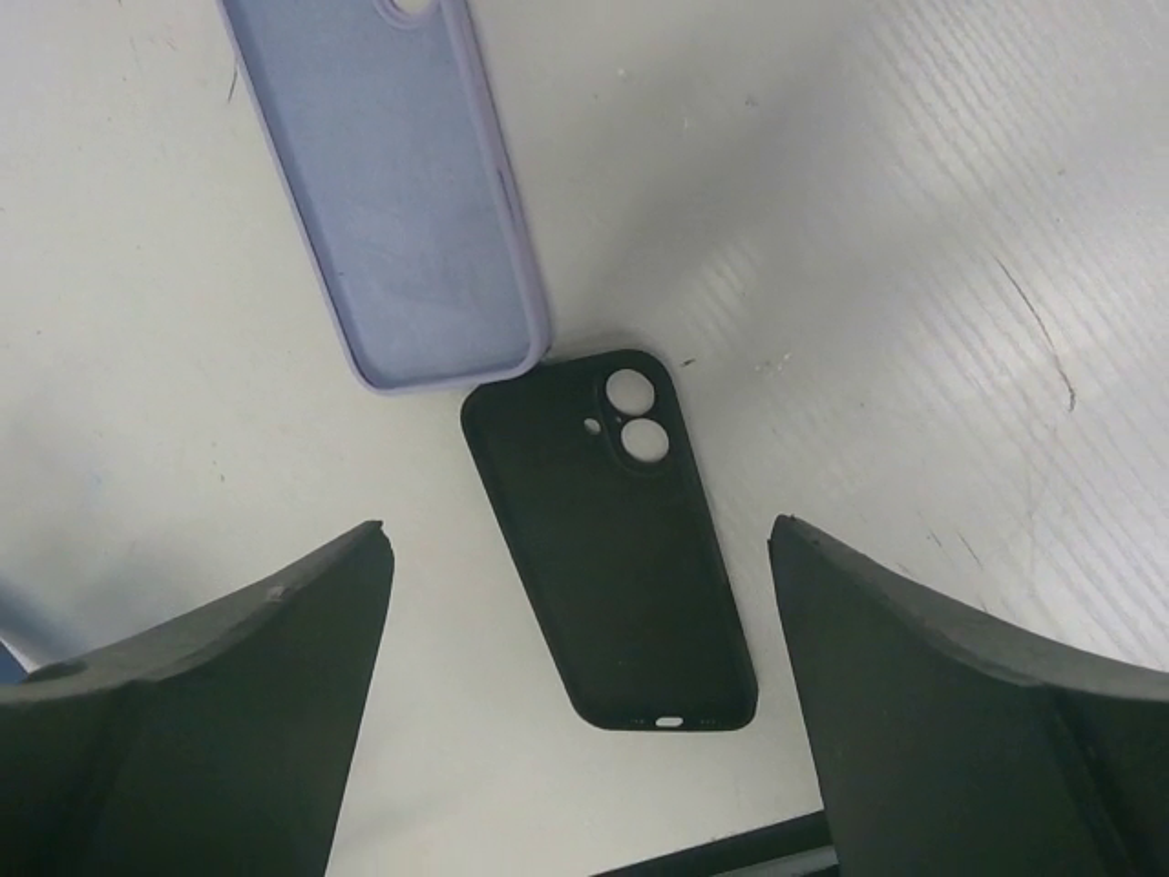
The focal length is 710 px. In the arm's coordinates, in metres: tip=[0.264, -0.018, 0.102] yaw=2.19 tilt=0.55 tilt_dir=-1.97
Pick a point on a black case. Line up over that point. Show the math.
Black case: pixel (607, 530)
Where the gripper would land: (667, 396)
Gap right in the image ~ -0.020 m
Gap up in the image ~ -0.052 m
Image right, in the arm's axes = (cos(yaw), sin(yaw)) = (cos(2.19), sin(2.19)) = (-0.580, 0.814)
Image up, in the arm's axes = (-sin(yaw), cos(yaw)) = (-0.814, -0.580)
Move = gap right * image right + gap up * image up = -0.020 * (-0.580, 0.814) + (-0.052) * (-0.814, -0.580) = (0.054, 0.014) m
New position = tip + move = (0.264, -0.018) + (0.054, 0.014) = (0.318, -0.004) m
Length of the move = sqrt(0.054**2 + 0.014**2) = 0.056 m
Lined up already (within 0.02 m)? 0.056 >= 0.02, so no
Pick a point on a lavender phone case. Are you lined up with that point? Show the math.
Lavender phone case: pixel (371, 92)
Where the gripper would land: (667, 396)
Gap right in the image ~ -0.096 m
Gap up in the image ~ 0.088 m
Image right, in the arm's axes = (cos(yaw), sin(yaw)) = (cos(2.19), sin(2.19)) = (-0.580, 0.814)
Image up, in the arm's axes = (-sin(yaw), cos(yaw)) = (-0.814, -0.580)
Move = gap right * image right + gap up * image up = -0.096 * (-0.580, 0.814) + 0.088 * (-0.814, -0.580) = (-0.016, -0.129) m
New position = tip + move = (0.264, -0.018) + (-0.016, -0.129) = (0.248, -0.147) m
Length of the move = sqrt((-0.016)**2 + (-0.129)**2) = 0.130 m
Lined up (within 0.02 m)? 0.130 >= 0.02, so no
